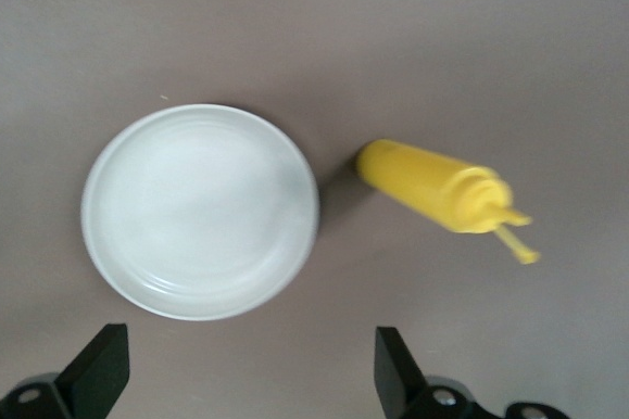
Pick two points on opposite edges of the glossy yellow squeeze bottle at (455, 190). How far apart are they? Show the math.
Real size ≈ 4.7 cm
Edge pixels: (440, 224), (468, 163)
Size in the image = √((468 - 440)² + (224 - 163)²) = 67 px
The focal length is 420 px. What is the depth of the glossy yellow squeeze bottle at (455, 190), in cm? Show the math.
Distance from the camera = focal length × real size / size in the image = 420 × 4.7 / 67 = 29.5 cm
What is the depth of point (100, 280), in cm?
38.0
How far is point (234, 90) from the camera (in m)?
0.361
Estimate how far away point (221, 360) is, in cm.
43.2
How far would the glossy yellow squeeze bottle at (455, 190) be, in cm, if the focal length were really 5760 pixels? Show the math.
Distance from the camera = focal length × real size / size in the image = 5760 × 4.7 / 67 = 404.1 cm
